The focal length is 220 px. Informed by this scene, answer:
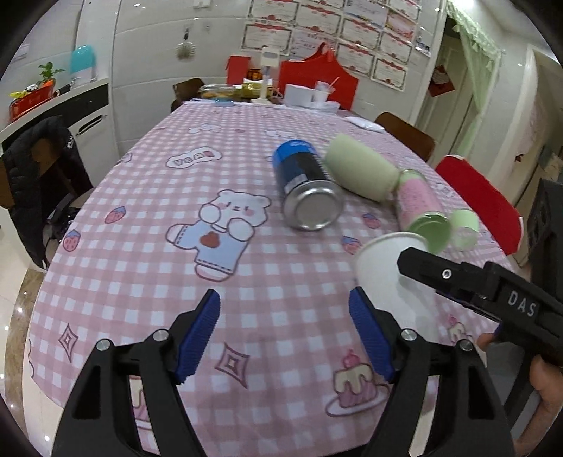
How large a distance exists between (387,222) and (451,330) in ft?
0.57

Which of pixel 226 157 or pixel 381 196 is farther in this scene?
pixel 226 157

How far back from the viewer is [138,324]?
12.8 centimetres

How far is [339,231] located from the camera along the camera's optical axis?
250mm

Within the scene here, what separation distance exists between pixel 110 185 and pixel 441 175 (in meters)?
1.00

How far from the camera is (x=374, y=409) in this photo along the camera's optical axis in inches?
4.40

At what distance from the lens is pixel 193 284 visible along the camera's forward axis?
0.543 feet

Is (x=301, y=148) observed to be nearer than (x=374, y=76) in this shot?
Yes

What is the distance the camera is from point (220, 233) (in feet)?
0.70

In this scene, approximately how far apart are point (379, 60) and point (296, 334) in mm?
1558

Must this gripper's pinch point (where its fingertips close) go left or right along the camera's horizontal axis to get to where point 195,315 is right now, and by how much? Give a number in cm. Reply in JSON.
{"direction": "left", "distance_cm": 4.0}

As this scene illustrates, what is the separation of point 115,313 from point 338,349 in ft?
0.59

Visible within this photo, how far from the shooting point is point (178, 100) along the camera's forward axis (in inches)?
23.84

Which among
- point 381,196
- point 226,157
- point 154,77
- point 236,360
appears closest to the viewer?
point 236,360

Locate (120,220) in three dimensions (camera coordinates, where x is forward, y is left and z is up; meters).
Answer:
(0.196, 0.186, 0.016)

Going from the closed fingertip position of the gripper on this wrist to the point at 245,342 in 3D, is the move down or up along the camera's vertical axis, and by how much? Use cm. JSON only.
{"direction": "down", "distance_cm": 4.3}

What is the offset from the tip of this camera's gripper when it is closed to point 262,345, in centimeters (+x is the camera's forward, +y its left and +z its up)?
(1.2, 1.5, -4.5)

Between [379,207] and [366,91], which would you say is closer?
[379,207]

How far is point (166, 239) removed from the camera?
193 millimetres

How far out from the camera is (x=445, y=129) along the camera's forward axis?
62.50 inches

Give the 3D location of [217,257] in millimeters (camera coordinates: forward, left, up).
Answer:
(191, 60, -21)

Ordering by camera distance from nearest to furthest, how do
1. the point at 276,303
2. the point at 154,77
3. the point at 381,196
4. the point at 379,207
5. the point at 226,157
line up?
the point at 276,303 < the point at 381,196 < the point at 379,207 < the point at 226,157 < the point at 154,77

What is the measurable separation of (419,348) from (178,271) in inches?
7.09

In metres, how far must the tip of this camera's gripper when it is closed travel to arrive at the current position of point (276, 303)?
0.04

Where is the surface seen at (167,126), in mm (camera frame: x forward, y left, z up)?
(419, 277, 259)

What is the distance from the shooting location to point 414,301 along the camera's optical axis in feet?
0.40

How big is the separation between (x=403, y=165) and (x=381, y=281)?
49.3 centimetres
